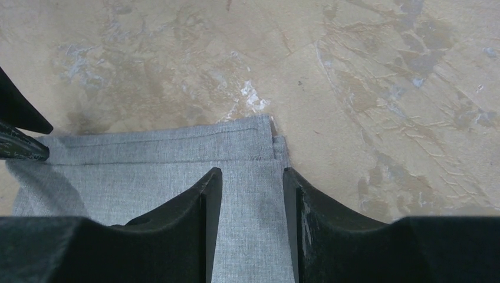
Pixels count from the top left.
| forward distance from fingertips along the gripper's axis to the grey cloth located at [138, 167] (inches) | 1.7 |
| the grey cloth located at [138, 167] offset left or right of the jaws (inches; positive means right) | -3.9 |
